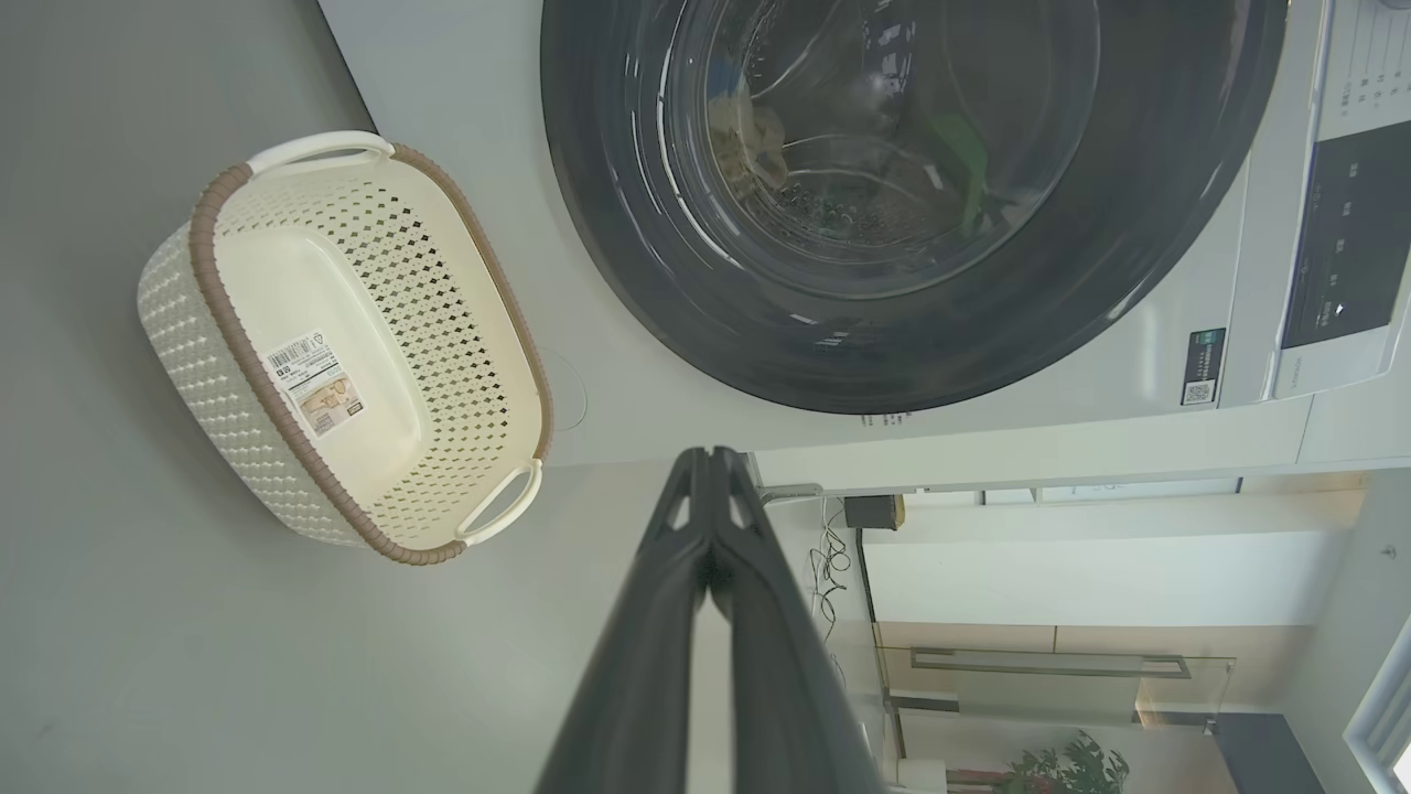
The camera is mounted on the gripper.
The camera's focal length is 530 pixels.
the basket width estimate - 23.3 centimetres
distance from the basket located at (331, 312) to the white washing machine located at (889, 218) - 48.5 centimetres
